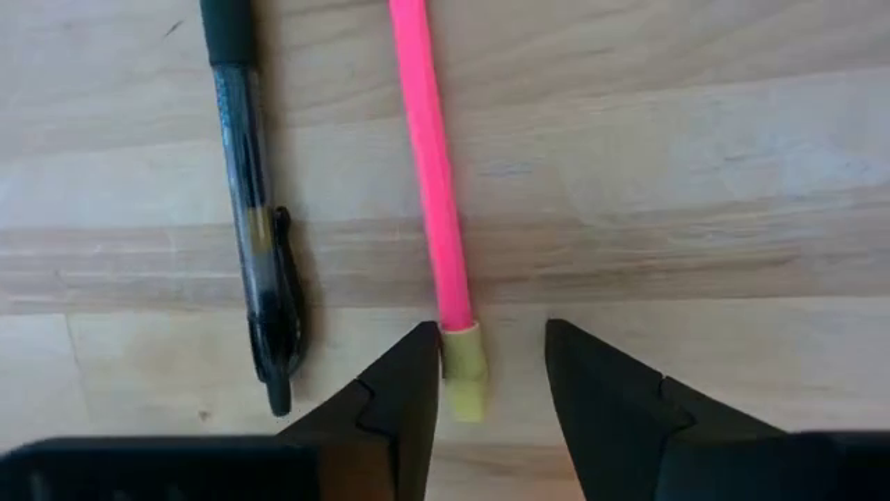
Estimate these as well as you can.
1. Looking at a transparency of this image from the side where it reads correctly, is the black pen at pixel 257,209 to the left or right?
left
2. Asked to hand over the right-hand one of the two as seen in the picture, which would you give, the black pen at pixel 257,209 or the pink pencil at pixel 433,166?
the pink pencil
